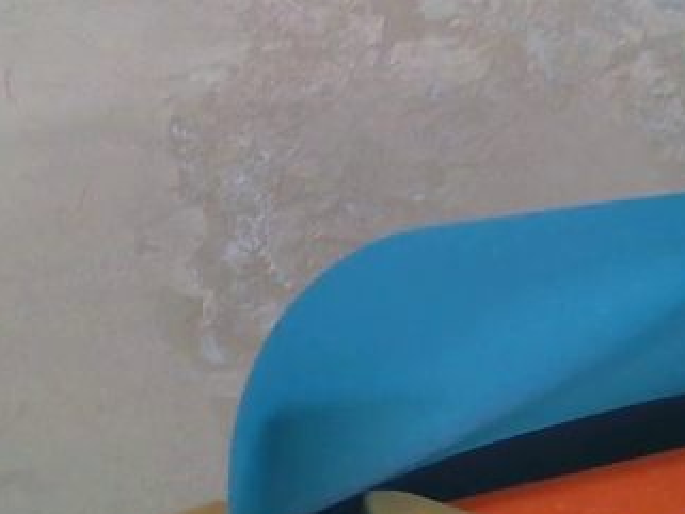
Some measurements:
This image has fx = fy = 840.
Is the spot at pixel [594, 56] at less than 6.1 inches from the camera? nope
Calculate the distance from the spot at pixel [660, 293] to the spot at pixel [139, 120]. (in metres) 0.260 metres
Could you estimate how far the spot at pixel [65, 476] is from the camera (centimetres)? 26.5 centimetres
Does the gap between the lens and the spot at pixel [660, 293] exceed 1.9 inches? yep
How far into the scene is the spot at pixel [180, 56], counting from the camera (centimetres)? 34.7 centimetres
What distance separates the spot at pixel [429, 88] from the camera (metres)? 0.351 metres
